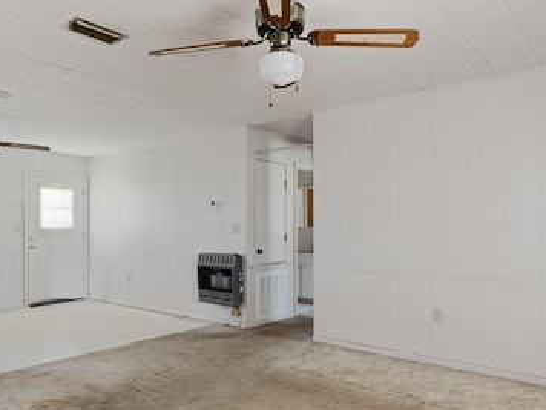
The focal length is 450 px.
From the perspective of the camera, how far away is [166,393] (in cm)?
340

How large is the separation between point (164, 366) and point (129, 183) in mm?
3987

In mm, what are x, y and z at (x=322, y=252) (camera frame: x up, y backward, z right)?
(-534, -4993, 550)

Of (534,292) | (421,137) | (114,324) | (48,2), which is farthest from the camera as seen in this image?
(114,324)

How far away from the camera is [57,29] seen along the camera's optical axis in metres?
2.96

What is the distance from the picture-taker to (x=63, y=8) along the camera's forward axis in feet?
8.78

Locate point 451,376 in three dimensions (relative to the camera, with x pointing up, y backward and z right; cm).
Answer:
(-146, -379, 152)

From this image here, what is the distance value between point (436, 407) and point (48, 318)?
5.33 metres

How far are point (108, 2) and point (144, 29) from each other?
1.20ft

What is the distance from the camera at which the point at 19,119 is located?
527 centimetres

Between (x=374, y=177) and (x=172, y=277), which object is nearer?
(x=374, y=177)

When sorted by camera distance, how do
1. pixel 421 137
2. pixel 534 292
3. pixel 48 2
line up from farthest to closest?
pixel 421 137, pixel 534 292, pixel 48 2

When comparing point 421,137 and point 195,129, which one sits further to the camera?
point 195,129

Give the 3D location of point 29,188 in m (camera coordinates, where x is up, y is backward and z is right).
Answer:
(0.26, -7.30, -3.96)

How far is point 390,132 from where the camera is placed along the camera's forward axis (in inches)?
178

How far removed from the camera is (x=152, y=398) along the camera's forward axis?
3.30m

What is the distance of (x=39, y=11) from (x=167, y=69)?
111 centimetres

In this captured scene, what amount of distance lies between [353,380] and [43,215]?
6.04 meters

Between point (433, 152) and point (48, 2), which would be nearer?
point (48, 2)

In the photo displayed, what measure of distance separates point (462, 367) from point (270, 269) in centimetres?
280

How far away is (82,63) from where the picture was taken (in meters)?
3.54

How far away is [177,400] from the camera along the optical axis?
3268mm

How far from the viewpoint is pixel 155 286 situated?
22.5 feet
